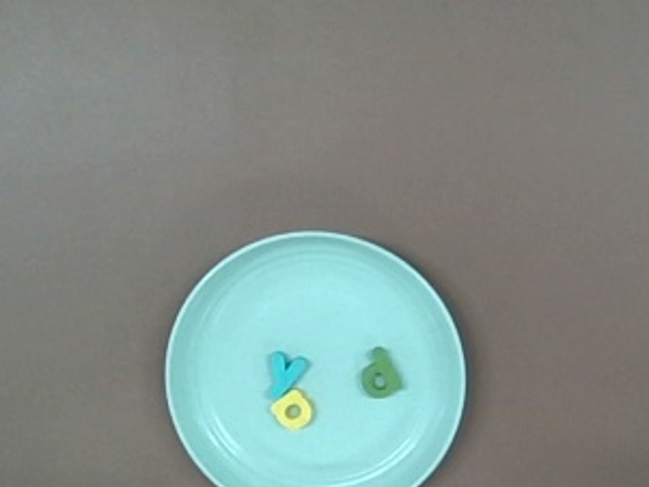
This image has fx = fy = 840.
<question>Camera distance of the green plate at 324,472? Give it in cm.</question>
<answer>57.2</answer>
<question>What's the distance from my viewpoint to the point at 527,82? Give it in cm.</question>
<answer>54.0</answer>
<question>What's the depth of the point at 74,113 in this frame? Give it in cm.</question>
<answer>58.1</answer>
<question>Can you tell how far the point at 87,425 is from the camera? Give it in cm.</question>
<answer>59.8</answer>
